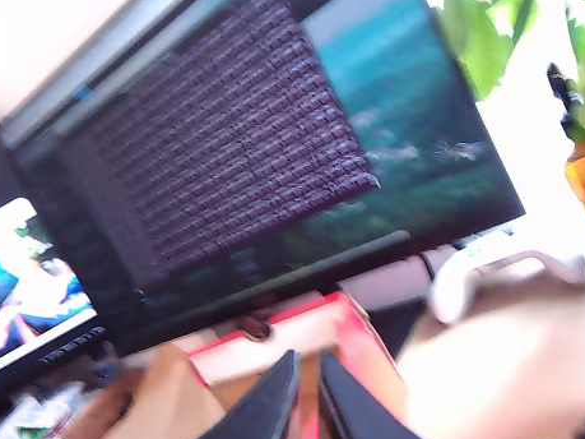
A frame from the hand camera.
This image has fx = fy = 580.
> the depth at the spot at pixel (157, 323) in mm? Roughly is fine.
roughly 695 mm
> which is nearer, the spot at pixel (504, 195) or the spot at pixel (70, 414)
the spot at pixel (504, 195)
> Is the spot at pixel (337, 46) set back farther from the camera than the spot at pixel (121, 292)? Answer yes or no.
no
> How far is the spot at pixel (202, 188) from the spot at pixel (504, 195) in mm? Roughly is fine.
roughly 294 mm
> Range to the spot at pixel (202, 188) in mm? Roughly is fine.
roughly 593 mm
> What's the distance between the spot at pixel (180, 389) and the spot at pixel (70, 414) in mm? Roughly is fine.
roughly 362 mm
